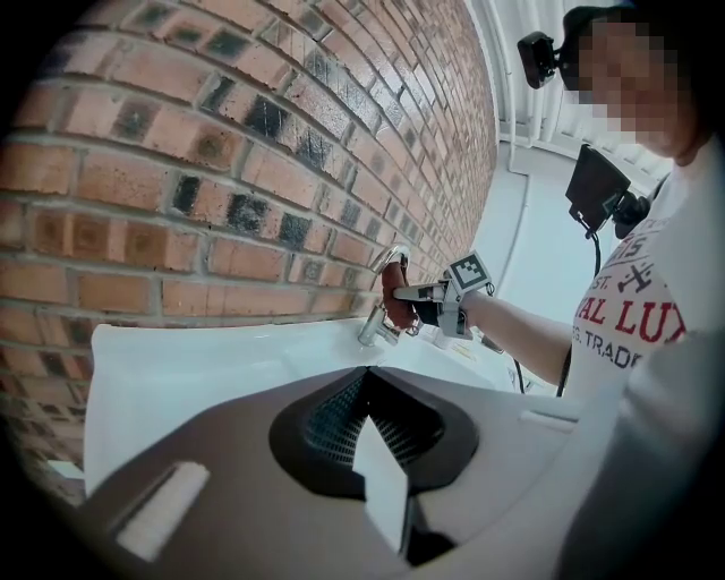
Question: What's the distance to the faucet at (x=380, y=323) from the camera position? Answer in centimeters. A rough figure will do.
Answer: 42 cm.

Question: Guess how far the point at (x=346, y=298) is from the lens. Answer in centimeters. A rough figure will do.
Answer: Estimated at 41 cm.

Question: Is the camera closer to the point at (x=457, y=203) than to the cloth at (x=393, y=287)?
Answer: no

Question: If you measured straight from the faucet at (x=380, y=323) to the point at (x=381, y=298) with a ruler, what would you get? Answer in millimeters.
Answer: I'd say 134 mm.

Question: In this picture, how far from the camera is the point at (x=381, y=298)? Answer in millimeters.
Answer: Around 539 mm.

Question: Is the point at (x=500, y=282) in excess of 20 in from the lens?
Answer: yes

